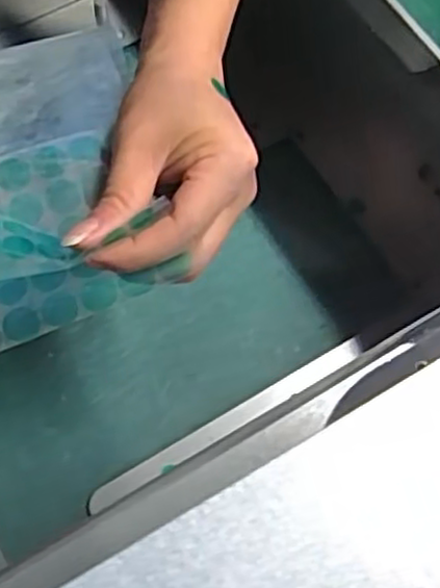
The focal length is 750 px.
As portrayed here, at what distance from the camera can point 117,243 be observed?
0.924 ft

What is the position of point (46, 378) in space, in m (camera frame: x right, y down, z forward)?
(-0.097, 0.047, 0.410)

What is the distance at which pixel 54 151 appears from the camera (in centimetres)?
30.9

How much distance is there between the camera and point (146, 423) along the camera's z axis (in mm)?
407

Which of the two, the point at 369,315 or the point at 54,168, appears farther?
the point at 369,315

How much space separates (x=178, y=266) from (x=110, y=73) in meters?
0.106

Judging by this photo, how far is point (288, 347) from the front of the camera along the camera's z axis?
1.399ft

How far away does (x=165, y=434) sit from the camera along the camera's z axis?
0.406 m

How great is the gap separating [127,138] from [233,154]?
0.042m

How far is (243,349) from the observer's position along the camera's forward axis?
0.429 meters

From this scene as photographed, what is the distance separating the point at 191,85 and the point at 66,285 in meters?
0.095

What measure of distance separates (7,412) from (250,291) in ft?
0.507

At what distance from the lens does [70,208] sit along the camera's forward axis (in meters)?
0.305

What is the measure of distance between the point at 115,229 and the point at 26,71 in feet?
0.328

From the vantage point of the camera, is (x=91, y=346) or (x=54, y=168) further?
(x=91, y=346)

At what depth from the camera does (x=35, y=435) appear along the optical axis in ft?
1.307

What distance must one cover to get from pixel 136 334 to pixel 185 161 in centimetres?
16.0

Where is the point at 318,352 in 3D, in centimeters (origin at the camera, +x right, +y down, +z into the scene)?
(5.5, 3.3, 42.6)

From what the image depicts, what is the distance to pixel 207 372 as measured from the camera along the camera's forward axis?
1.386 ft

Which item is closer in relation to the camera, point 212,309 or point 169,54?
point 169,54

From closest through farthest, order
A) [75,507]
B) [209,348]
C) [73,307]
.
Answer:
[73,307]
[75,507]
[209,348]

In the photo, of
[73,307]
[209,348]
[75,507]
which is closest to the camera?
[73,307]

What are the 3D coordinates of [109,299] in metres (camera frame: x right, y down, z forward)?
(-0.043, 0.002, 0.289)
